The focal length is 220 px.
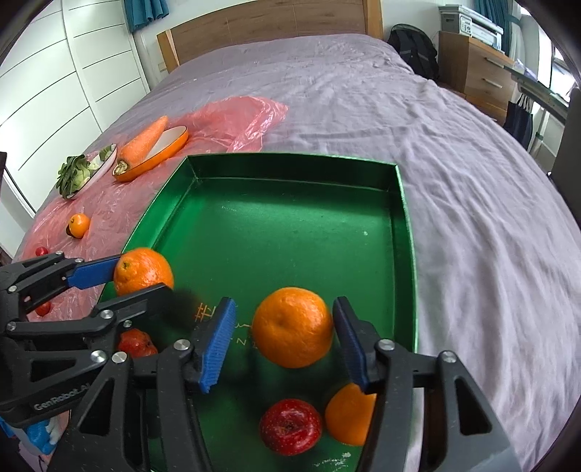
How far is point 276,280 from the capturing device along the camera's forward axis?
15.9 cm

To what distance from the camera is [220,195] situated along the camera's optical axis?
0.722 feet

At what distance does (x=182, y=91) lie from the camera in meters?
0.683

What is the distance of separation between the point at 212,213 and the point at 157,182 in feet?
0.398

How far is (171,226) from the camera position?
204 mm

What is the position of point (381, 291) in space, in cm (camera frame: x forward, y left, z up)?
(14.2, -6.7, -3.3)

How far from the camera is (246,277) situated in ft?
0.534

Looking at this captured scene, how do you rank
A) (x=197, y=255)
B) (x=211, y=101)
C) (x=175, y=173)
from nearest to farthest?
(x=197, y=255), (x=175, y=173), (x=211, y=101)

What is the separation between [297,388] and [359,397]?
1.71 inches

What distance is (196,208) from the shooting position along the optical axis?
21.5 cm

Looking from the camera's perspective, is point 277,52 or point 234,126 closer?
point 234,126

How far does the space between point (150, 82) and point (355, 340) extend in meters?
2.169

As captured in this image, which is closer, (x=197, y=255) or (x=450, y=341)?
(x=450, y=341)

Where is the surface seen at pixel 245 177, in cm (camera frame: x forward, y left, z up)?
(22.7, 4.0, 7.0)

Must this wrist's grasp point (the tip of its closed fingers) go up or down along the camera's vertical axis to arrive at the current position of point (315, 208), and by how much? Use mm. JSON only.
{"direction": "up", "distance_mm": 67}

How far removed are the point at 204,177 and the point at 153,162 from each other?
0.469 feet

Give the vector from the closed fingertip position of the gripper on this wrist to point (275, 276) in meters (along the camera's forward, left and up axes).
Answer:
(0.031, 0.007, 0.013)

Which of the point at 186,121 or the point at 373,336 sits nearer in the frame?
the point at 373,336

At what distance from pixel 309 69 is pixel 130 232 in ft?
2.405

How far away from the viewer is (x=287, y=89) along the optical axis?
1.478ft

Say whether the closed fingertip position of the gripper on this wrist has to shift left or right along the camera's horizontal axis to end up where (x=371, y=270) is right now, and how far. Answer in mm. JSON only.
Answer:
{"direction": "right", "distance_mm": 62}

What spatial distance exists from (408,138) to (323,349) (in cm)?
28.9

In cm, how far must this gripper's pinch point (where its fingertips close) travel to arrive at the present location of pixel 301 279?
3.1

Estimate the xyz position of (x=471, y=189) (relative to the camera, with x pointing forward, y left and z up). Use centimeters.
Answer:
(17.7, -20.8, 6.0)

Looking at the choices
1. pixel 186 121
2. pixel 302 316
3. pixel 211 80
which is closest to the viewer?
pixel 302 316

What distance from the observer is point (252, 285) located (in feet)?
0.519

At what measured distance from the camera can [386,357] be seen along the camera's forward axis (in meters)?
0.068
